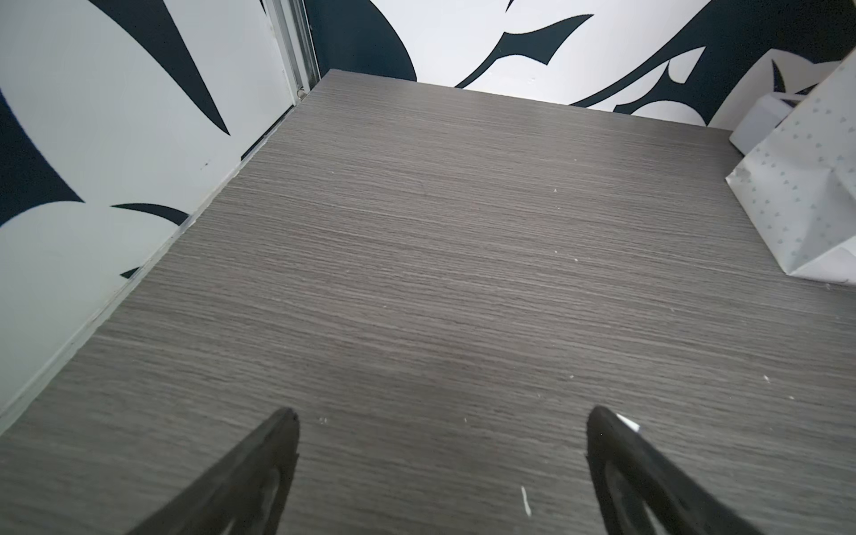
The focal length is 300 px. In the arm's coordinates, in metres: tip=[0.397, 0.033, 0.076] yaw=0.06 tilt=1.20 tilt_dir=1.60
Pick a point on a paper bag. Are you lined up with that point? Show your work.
Paper bag: at (792, 183)
Going straight down, the gripper lands at: (427, 465)
Offset right in the image: about 0.292 m
Offset up in the image: about 0.172 m
Image right, in the arm's axes = (cos(yaw), sin(yaw)) = (cos(0.06), sin(0.06)) = (0.998, 0.060)
Image up, in the arm's axes = (-sin(yaw), cos(yaw)) = (-0.060, 0.998)
Move = offset right * image right + offset up * image up = 0.292 * (0.998, 0.060) + 0.172 * (-0.060, 0.998) = (0.281, 0.189) m
New position = tip + move = (0.397, 0.033) + (0.281, 0.189) = (0.678, 0.222) m
Distance to move = sqrt(0.281^2 + 0.189^2) = 0.339 m
Lined up (within 0.02 m)? 0.339 >= 0.02, so no
